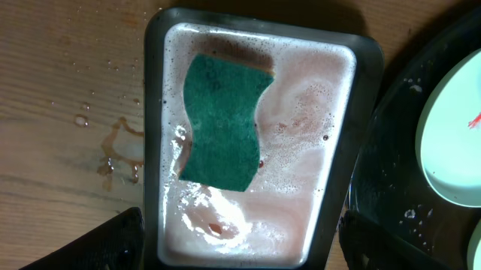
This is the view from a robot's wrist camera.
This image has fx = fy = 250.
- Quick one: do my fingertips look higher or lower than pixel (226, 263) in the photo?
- higher
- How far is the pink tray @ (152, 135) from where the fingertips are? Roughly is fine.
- around 16cm
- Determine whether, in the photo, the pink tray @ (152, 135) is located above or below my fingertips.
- above
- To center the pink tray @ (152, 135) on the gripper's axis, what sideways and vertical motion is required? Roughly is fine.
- 8cm to the left, 3cm down
